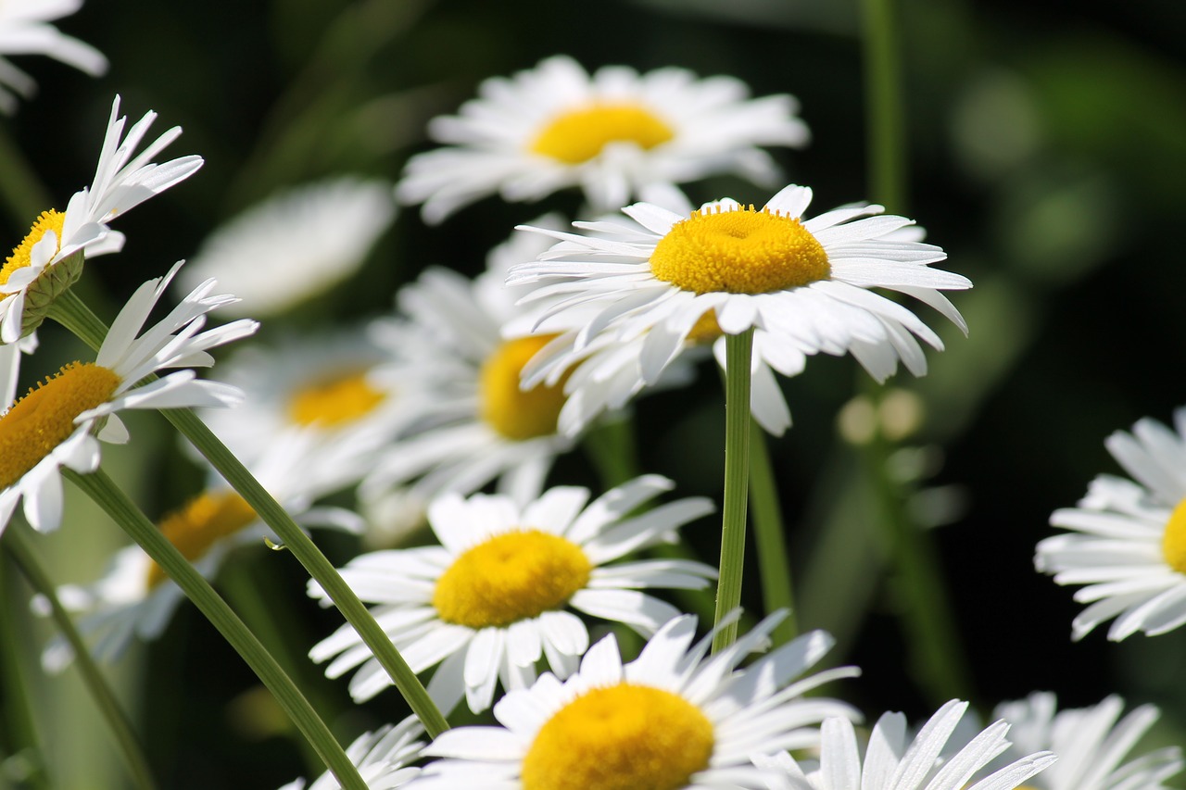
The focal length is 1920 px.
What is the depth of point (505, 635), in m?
0.248
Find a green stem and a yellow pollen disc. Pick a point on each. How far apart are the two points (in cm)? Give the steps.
Green stem: at (282, 526), depth: about 21.1 cm
Yellow pollen disc: at (619, 743), depth: about 20.3 cm
Difference in the image plane: about 4.3 cm
Depth difference = 21.1 - 20.3 = 0.8 cm
Distance = sqrt(difference in the image plane^2 + depth difference^2) = sqrt(4.3^2 + 0.8^2) = 4.4 cm
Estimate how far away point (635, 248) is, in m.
0.245
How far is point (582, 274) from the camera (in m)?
0.231
